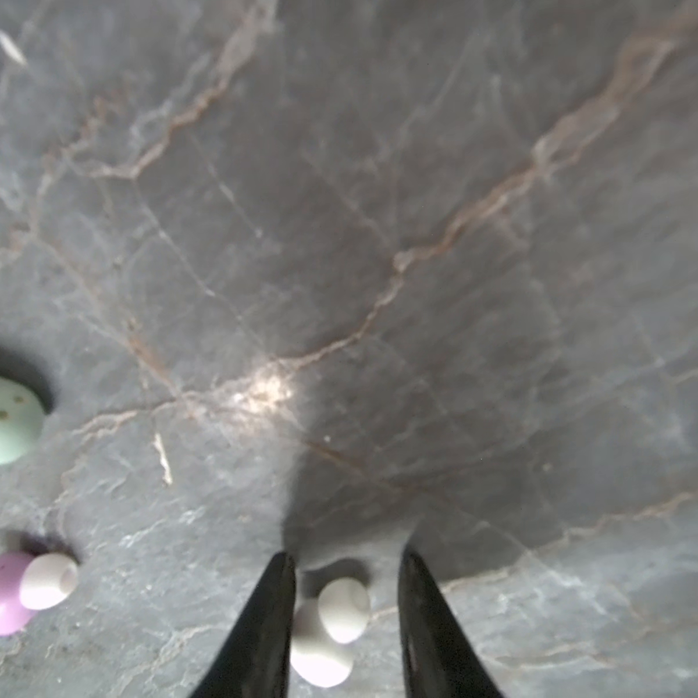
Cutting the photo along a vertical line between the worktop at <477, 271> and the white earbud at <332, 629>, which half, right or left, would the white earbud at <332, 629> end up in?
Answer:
left
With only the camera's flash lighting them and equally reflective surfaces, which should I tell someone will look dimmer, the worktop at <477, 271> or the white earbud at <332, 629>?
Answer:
the white earbud
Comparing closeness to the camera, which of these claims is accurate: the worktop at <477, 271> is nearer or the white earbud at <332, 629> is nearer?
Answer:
the worktop is nearer
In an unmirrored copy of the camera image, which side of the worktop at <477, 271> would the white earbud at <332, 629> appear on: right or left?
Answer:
left
